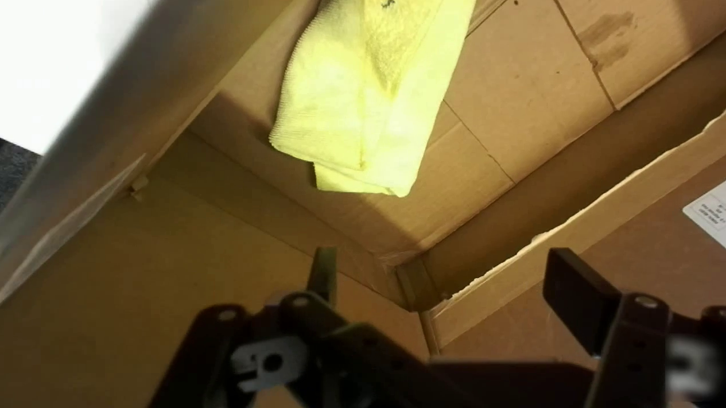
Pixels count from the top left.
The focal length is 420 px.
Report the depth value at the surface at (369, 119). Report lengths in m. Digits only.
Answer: 0.378
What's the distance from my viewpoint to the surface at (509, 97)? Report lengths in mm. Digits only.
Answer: 413
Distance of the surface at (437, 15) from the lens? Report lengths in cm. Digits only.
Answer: 33.8
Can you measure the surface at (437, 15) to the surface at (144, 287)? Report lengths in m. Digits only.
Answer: 0.286
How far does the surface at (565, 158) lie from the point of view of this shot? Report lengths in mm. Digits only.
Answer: 456
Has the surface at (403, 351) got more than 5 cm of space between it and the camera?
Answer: Yes.
